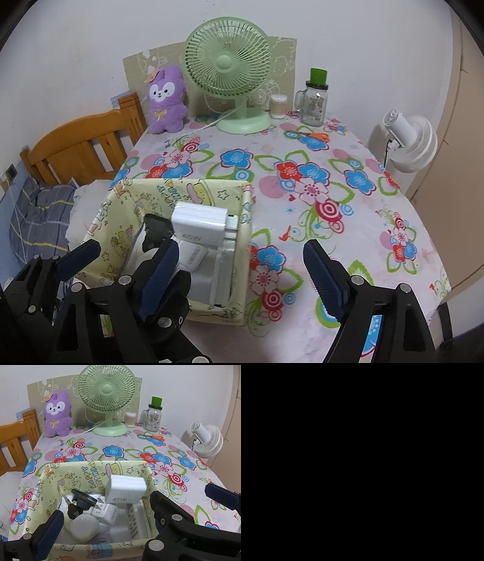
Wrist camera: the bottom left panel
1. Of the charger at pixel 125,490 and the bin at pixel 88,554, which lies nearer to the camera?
bin
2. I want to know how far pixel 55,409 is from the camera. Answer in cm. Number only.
44.2
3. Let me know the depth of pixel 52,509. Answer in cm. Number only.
18.3
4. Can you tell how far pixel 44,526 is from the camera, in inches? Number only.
2.7
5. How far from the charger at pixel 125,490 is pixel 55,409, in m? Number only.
0.486
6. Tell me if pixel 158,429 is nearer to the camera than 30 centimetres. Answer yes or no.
No
